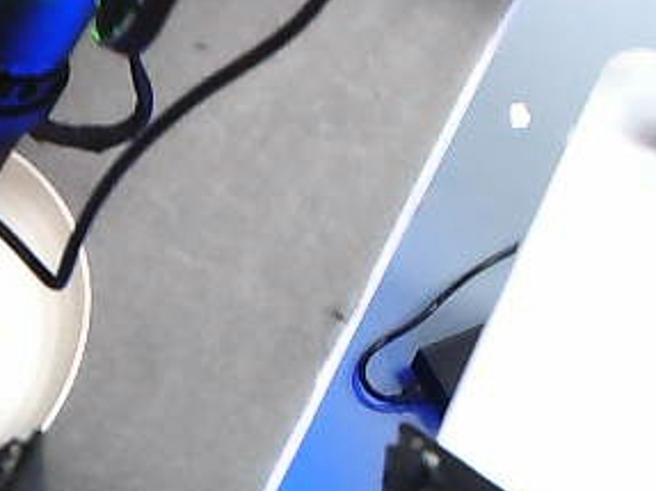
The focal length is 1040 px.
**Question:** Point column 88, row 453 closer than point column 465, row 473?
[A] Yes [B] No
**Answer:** [B] No

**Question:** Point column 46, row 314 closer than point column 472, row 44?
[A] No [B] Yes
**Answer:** [B] Yes

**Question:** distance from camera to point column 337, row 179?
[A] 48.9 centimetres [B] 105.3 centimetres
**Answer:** [A] 48.9 centimetres

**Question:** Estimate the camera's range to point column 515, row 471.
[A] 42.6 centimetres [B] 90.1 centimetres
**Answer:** [A] 42.6 centimetres

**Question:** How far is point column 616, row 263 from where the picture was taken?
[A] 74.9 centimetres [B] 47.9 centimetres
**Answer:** [B] 47.9 centimetres

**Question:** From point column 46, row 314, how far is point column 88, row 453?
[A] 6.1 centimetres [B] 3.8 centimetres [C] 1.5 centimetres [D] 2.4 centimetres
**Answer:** [A] 6.1 centimetres

